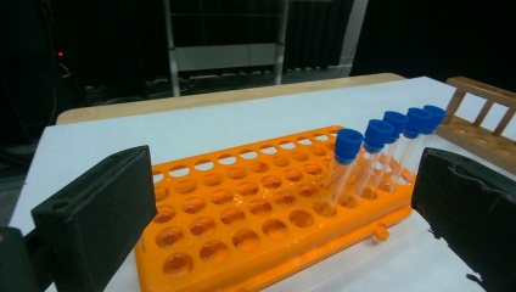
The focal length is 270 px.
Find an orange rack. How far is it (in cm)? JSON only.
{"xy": [237, 232], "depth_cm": 18.3}
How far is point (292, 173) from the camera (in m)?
0.24
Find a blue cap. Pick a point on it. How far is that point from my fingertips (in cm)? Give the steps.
Where the fingertips would meet: at (280, 163), depth ≈ 11.4 cm
Blue cap: at (349, 138), depth ≈ 16.0 cm
Ahead = object depth − fingertip depth = 16.0 − 11.4 = 4.6 cm
Right of the fingertips ≈ 4.6 cm
Down from the fingertips ≈ -1.3 cm
Total distance = √(ahead² + right² + down²) = √(4.6² + 4.6² + (-1.3)²) = 6.6 cm
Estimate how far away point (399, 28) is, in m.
1.23
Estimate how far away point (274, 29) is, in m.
2.15
